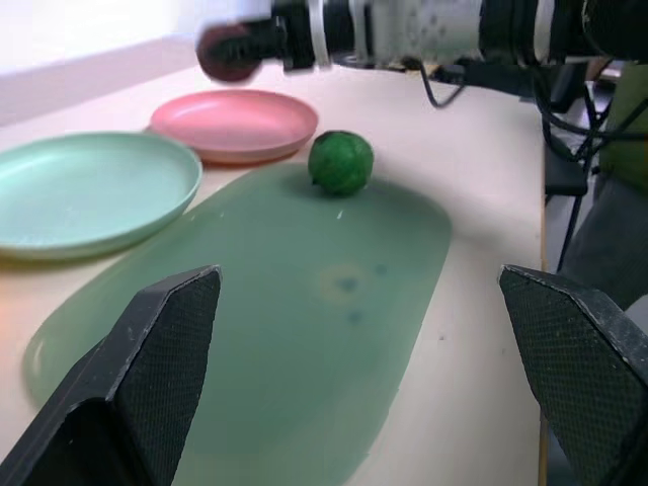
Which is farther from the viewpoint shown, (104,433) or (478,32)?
(478,32)

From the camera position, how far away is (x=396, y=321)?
259mm

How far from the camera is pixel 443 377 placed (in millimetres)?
228

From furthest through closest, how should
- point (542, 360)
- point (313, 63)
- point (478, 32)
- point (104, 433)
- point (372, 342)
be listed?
point (313, 63)
point (478, 32)
point (372, 342)
point (542, 360)
point (104, 433)

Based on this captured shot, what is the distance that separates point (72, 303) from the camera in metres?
0.252

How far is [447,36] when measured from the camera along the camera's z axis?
0.995ft

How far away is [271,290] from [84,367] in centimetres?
21.3

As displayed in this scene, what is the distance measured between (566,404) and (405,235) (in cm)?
26.3

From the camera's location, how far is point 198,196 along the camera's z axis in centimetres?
36.8

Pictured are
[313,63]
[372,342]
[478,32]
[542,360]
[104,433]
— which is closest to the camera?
[104,433]

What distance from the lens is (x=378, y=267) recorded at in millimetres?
300

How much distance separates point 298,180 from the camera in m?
0.397

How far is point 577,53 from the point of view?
275 millimetres

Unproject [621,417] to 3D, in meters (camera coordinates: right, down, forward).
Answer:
(0.046, 0.027, 0.061)

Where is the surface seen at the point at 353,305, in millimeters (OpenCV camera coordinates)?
(19, 41, 267)

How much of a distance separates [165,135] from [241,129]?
0.093 meters

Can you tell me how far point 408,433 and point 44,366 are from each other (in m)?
0.198

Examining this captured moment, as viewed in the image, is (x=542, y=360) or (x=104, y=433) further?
(x=542, y=360)

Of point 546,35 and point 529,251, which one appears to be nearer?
point 546,35

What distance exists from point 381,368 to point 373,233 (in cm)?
13.1

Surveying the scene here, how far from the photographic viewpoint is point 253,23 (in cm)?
33.1

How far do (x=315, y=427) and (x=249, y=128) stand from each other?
1.284 feet

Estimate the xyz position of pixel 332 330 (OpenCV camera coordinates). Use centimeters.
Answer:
(0.5, 5.4, 24.9)
